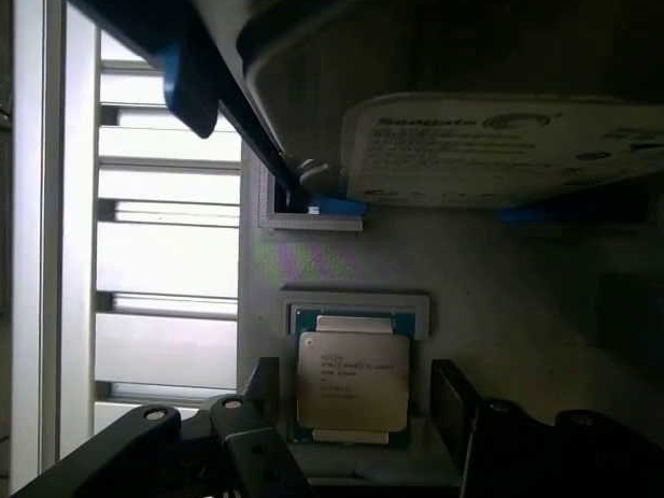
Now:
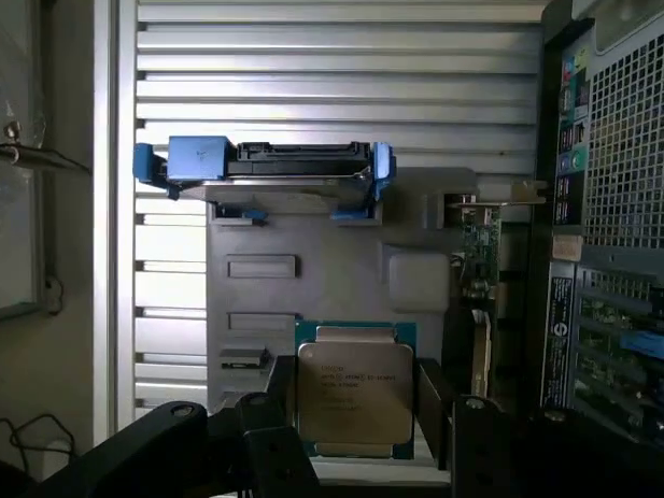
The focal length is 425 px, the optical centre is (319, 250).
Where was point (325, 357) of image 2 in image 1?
moved
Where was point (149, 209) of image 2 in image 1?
[124, 191]
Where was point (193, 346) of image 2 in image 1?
hidden
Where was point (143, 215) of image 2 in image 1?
[114, 203]
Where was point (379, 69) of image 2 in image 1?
out of view
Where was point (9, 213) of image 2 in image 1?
out of view
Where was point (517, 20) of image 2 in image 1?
out of view
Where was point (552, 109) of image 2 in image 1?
out of view
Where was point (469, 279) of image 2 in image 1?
out of view
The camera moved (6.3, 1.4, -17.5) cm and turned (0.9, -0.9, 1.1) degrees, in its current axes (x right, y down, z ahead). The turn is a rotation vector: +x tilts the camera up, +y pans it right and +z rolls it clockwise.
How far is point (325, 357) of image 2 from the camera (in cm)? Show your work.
Match in image 1: it moved, so can't triangulate
Depth by eye ~ 14.7 cm
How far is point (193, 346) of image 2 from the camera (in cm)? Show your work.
Match in image 1: hidden, so can't triangulate
Depth by eye ~ 35.9 cm
